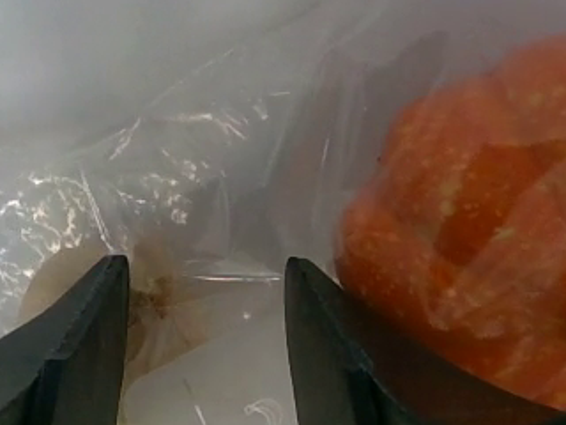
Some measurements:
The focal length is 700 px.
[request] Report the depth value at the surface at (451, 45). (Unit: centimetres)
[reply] 14.7 centimetres
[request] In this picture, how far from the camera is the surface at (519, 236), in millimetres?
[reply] 111 millimetres
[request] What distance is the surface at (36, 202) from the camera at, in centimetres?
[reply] 17.0 centimetres
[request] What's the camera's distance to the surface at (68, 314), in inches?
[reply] 4.2 inches
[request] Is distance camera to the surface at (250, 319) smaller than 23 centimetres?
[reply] Yes
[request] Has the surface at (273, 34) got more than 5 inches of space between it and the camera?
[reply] Yes
